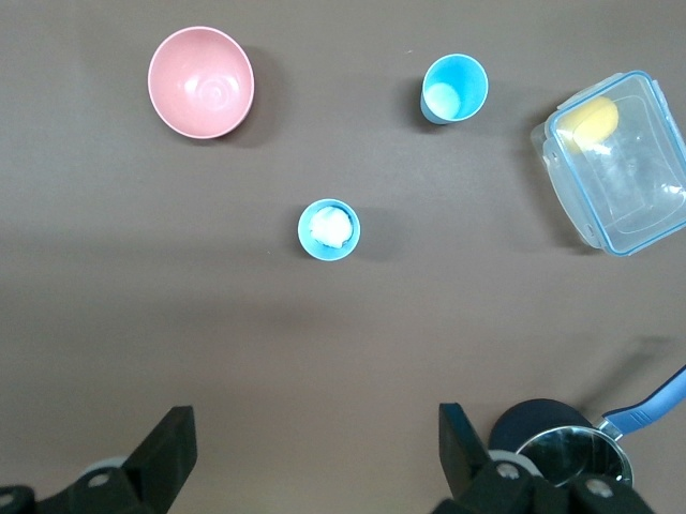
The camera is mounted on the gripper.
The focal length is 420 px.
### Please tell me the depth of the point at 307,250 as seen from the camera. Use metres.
approx. 0.554 metres

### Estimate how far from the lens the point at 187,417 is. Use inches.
approx. 5.7 inches

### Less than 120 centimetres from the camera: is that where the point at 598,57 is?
yes

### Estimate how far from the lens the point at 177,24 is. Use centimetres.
approx. 55.3 centimetres

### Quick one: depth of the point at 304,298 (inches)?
approx. 23.8 inches

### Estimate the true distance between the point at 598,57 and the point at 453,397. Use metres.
approx. 0.514 metres

